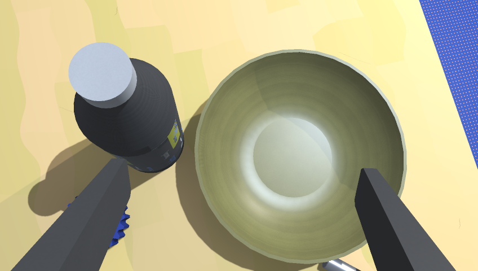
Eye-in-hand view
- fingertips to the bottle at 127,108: 105 mm.
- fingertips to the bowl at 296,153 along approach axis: 217 mm.
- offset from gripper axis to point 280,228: 32 mm right, 170 mm down.
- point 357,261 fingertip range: 284 mm.
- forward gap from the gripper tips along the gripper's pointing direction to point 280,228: 161 mm.
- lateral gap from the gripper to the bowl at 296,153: 48 mm right.
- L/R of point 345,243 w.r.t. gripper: Right.
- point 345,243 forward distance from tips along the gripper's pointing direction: 144 mm.
